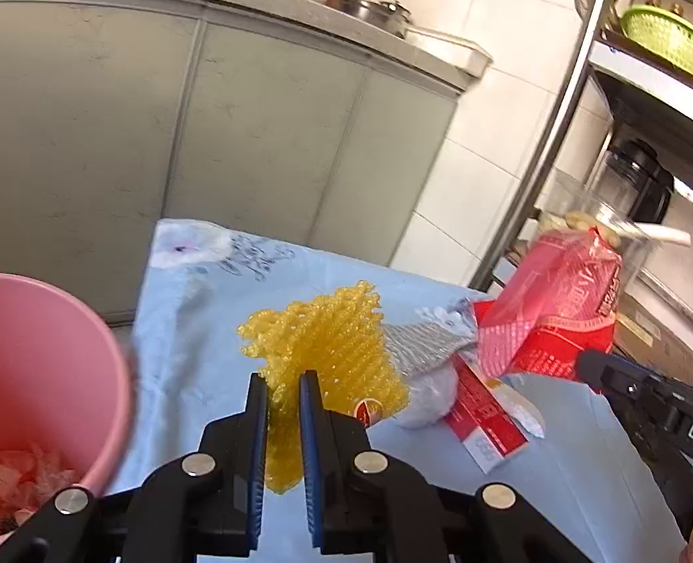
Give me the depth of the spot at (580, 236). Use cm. 18.6 centimeters
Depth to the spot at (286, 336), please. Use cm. 13.2 centimeters
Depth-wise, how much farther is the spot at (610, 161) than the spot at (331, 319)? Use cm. 54.9 centimeters
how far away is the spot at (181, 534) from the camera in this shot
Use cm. 5.4 centimeters
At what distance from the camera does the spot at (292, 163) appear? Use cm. 87.5 centimeters
